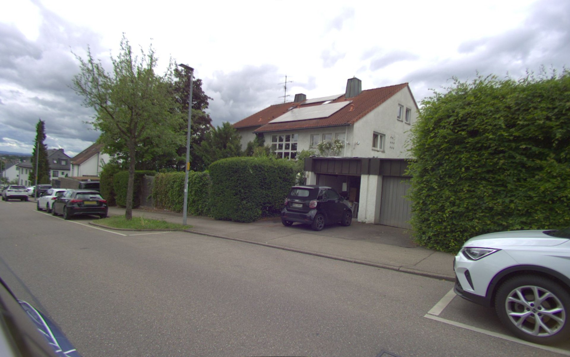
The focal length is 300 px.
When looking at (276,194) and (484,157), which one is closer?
(484,157)

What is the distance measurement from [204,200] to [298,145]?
1175 cm

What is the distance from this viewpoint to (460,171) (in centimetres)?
712

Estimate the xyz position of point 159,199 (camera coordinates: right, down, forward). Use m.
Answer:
(-7.37, 1.31, 18.09)

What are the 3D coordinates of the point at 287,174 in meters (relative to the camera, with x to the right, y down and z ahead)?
(0.33, -0.12, 13.58)

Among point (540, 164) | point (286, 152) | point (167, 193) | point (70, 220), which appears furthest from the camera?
point (286, 152)

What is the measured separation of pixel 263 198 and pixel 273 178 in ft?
3.21

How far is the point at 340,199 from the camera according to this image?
11.2m

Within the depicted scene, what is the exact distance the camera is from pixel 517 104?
653cm

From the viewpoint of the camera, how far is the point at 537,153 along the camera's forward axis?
6.27 metres

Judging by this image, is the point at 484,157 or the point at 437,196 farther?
the point at 437,196

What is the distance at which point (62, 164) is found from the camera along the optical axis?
73884mm

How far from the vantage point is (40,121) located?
5324 centimetres

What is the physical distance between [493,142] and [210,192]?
11.7 m

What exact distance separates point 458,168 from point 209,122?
85.1 feet

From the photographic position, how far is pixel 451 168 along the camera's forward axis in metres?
7.37

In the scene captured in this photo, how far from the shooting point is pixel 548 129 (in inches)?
237

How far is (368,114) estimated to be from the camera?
18.7 metres

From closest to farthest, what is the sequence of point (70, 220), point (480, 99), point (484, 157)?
1. point (484, 157)
2. point (480, 99)
3. point (70, 220)

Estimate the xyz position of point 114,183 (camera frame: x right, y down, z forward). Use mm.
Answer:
(-11980, 382, 21328)

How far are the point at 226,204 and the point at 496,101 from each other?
9832 millimetres

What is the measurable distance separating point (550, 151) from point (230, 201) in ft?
33.2

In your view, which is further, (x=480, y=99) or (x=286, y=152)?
(x=286, y=152)
